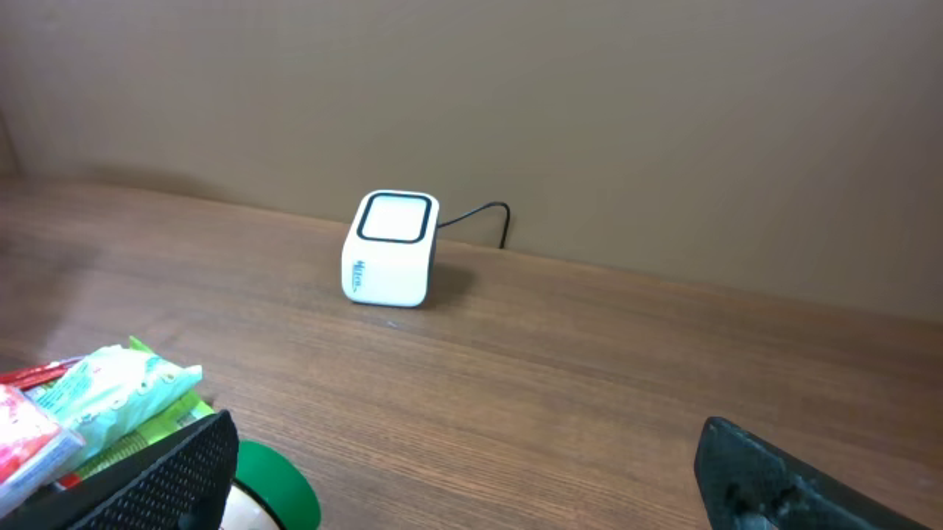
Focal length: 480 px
**Is the green lid neither right of the centre nor in the exact middle of the photo?**
yes

**Which side edge of the image, left or right, would the green lid reach if pushed sideways along the longest route out?**
right

**Trimming the image upward from its lower edge, which of the green lid or the white scanner is the first to be trimmed off?**
the green lid

